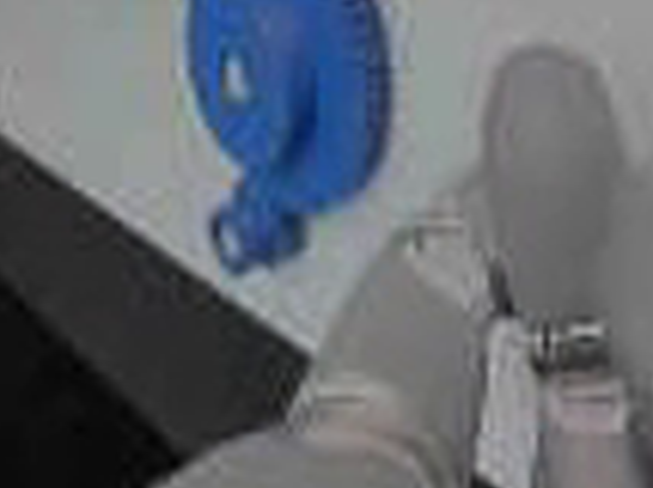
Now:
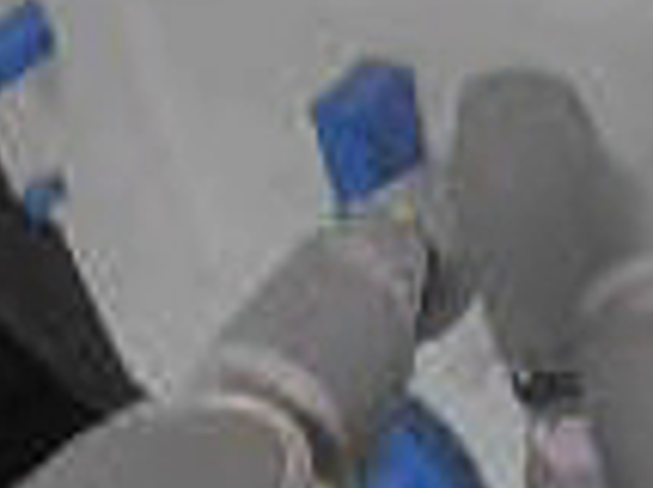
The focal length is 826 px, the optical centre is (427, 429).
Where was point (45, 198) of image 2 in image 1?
out of view
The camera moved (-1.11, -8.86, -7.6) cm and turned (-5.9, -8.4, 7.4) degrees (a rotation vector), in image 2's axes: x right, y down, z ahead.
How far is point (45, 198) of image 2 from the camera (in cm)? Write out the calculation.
Match in image 1: out of view, so can't triangulate
Depth ≈ 27.6 cm
